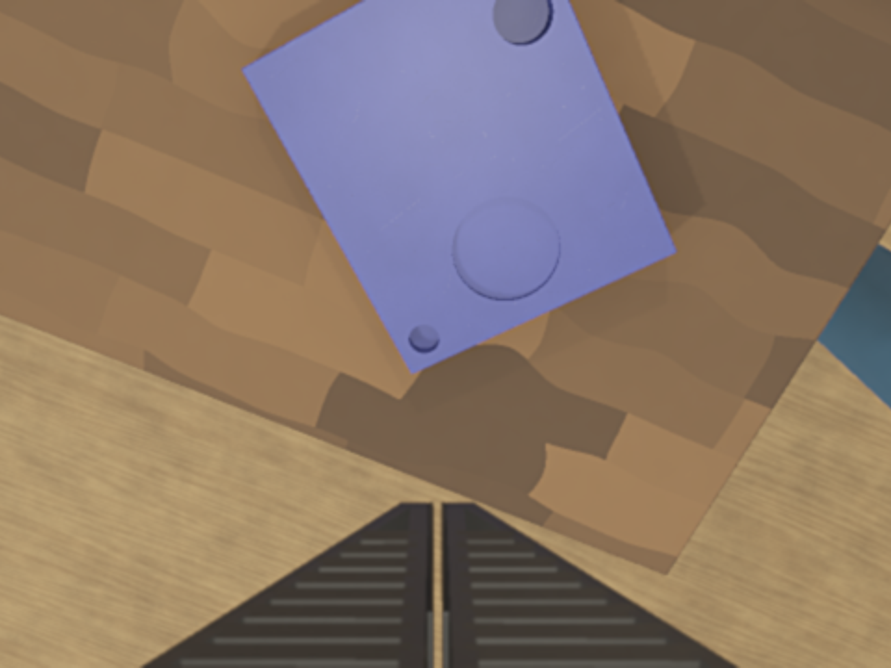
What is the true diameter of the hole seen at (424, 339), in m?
0.015 meters
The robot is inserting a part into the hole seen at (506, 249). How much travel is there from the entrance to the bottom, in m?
0.003 meters
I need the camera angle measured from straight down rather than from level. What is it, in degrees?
21 degrees
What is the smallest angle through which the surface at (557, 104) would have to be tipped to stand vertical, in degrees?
90 degrees
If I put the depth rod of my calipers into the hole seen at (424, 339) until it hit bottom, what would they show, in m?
0.007 meters
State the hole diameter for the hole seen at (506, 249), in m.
0.051 meters
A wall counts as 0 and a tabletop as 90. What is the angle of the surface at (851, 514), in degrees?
90 degrees
